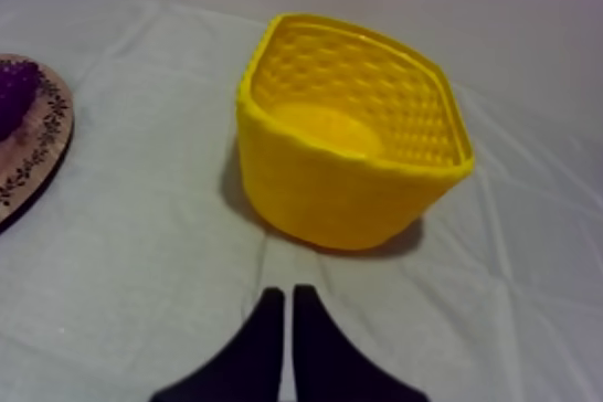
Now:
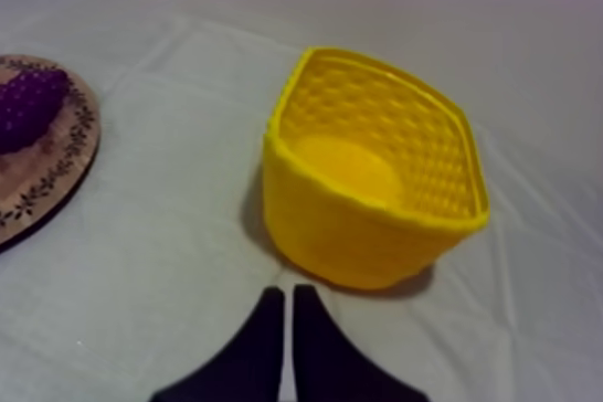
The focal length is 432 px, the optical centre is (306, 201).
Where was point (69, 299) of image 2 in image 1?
[51, 286]
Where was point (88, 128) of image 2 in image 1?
[62, 116]
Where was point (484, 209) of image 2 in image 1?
[468, 157]
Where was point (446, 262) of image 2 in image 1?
[435, 218]
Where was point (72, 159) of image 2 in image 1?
[47, 147]
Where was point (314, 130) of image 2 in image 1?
[289, 99]
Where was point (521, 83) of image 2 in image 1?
[497, 40]
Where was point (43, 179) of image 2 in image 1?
[19, 169]
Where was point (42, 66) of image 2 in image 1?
[13, 62]
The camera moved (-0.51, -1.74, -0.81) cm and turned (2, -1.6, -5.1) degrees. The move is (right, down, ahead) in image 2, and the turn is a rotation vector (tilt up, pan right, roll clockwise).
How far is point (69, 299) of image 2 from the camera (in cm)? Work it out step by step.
Same point in image 1: (51, 286)
Lens distortion: too large to triangulate
Depth by eye ≈ 26.7 cm
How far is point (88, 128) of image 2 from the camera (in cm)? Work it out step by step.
Same point in image 1: (62, 116)
Lens distortion: too large to triangulate
Depth by eye ≈ 36.8 cm
